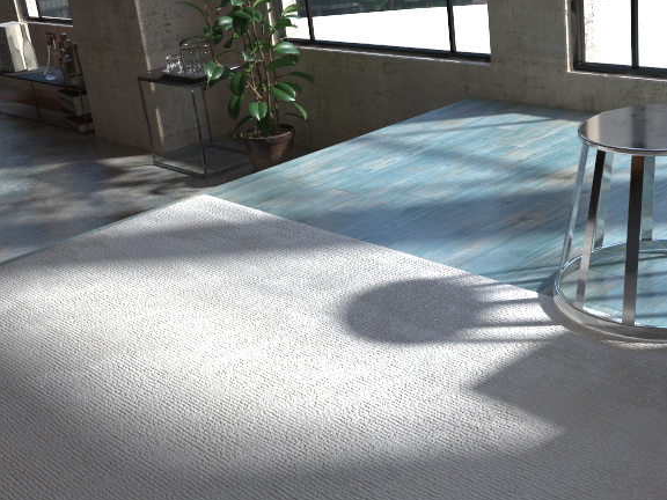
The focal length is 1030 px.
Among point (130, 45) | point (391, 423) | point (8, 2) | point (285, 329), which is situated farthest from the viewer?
point (8, 2)

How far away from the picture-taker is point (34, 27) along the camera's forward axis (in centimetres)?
890

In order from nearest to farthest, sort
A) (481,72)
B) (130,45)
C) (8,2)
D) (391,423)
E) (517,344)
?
(391,423) < (517,344) < (481,72) < (130,45) < (8,2)

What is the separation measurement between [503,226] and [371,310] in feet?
2.43

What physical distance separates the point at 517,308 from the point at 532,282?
0.61 feet

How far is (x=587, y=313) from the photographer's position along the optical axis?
270 cm

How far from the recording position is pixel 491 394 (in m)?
2.44

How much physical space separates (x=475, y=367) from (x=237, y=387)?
0.60 metres

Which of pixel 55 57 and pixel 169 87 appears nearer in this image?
pixel 169 87

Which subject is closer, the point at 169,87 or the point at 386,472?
the point at 386,472

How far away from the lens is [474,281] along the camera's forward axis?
10.0ft

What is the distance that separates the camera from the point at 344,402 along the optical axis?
8.15 ft

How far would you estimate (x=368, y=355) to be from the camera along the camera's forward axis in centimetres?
270

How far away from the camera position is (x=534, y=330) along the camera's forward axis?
2.73 m

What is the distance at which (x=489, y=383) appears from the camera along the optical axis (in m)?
2.49

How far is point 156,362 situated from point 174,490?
63cm

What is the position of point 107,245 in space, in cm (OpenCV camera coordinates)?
(-83, -1, 375)

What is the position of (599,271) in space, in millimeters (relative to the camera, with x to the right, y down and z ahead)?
(785, 63, 3034)

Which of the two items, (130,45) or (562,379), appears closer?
(562,379)

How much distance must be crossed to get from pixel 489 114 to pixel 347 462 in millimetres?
2932

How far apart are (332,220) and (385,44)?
2.24 meters

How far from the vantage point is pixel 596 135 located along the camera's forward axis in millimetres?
2662

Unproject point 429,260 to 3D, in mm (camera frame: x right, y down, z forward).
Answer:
(302, 35, 3250)
